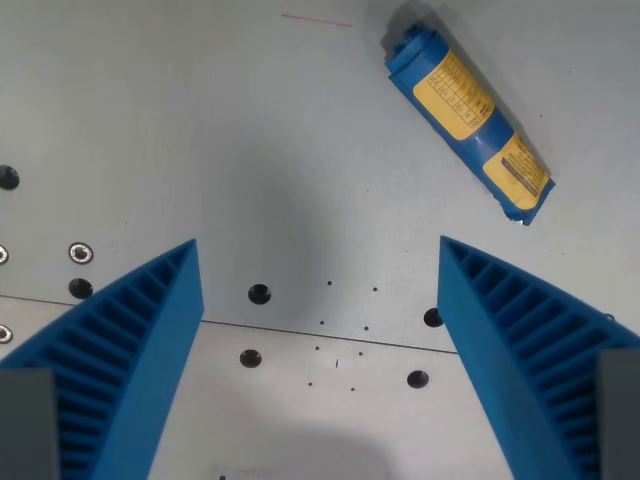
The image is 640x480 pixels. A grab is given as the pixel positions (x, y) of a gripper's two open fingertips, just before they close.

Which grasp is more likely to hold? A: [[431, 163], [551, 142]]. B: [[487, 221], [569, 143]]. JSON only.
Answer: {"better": "A", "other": "off_balance"}

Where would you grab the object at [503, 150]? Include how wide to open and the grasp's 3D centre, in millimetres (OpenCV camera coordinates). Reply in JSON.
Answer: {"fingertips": [[435, 155], [509, 93]], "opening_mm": 62, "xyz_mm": [100, -82, 409]}

